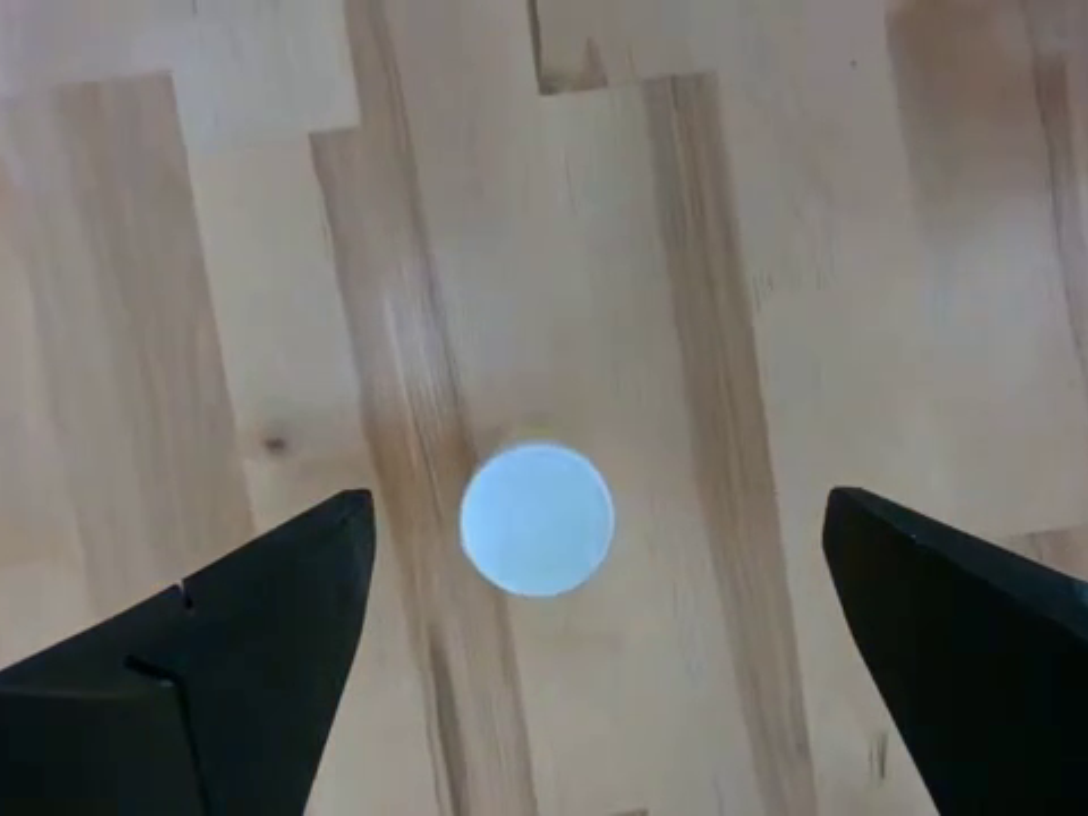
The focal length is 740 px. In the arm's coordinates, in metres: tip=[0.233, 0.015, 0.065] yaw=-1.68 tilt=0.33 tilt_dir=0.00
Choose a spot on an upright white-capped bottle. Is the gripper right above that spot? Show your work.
Upright white-capped bottle: at (536, 520)
Spot straight below the gripper: (615, 508)
Error right in the image ≈ -0.013 m
Error up in the image ≈ -0.002 m
Image right, in the arm's axes = (cos(yaw), sin(yaw)) = (cos(-1.68), sin(-1.68)) = (-0.109, -0.994)
Image up, in the arm's axes = (-sin(yaw), cos(yaw)) = (0.994, -0.109)
Move = error right * image right + error up * image up = -0.013 * (-0.109, -0.994) + (-0.002) * (0.994, -0.109) = (-0.001, 0.013) m
New position = tip + move = (0.233, 0.015) + (-0.001, 0.013) = (0.232, 0.028) m
Length of the move = sqrt((-0.001)^2 + 0.013^2) = 0.013 m
Lined up (within 0.02 m)? 0.013 < 0.02, so yes
